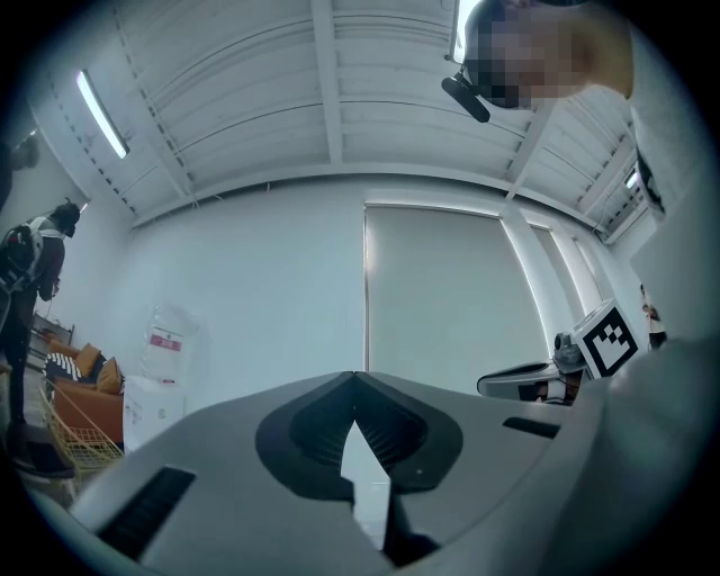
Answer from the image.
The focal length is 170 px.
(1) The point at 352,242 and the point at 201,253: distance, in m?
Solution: 1.328 m.
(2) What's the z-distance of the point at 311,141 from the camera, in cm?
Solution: 125.4 cm.
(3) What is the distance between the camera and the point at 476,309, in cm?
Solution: 107.4 cm.
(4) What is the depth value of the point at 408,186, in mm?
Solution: 1427 mm.
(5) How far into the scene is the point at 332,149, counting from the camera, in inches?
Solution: 47.0 in.
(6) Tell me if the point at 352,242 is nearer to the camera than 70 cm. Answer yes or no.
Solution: No.
